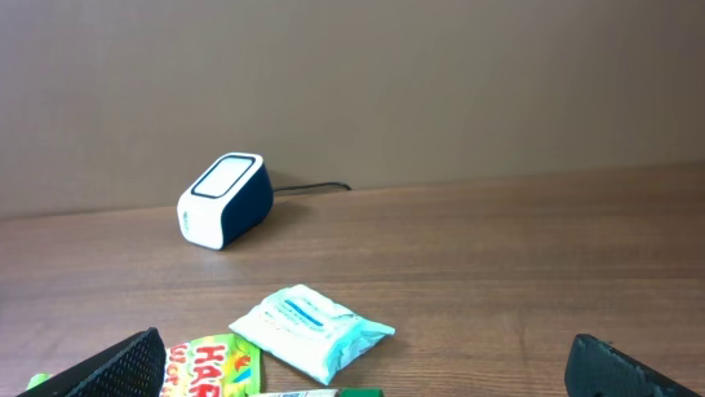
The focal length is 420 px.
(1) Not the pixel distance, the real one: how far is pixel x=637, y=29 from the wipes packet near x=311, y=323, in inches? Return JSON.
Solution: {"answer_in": 19.8}
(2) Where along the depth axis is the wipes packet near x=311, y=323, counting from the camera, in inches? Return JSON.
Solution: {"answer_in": 13.8}
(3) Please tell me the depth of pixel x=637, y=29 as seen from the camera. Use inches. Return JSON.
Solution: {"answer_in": 19.1}
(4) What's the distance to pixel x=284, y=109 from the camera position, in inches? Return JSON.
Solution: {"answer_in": 23.8}
